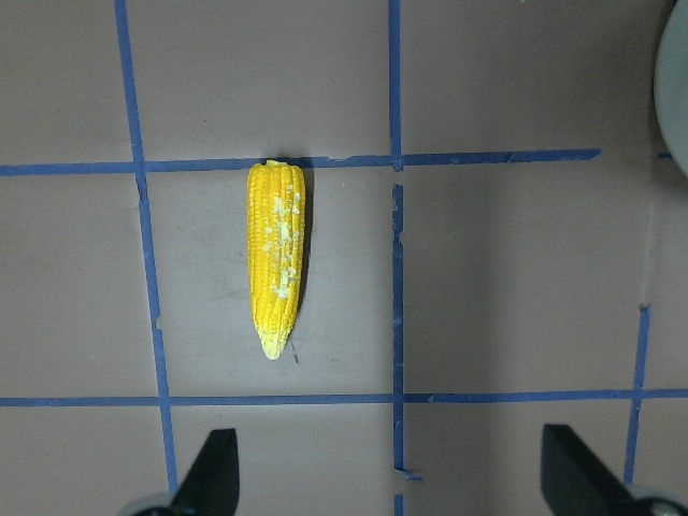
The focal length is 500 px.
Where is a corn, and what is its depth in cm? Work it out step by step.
Position in the image: (275, 206)
Edge pixels: (273, 359), (277, 161)
Size in pixels = sqrt((277 - 273)^2 + (359 - 161)^2) = 198 px
Actual size: about 18.3 cm
Distance = focal length * actual size / size in pixels = 500 * 18.3 / 198 = 46.2 cm
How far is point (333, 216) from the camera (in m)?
0.474
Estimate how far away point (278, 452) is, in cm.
53.4
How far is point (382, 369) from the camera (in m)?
0.509
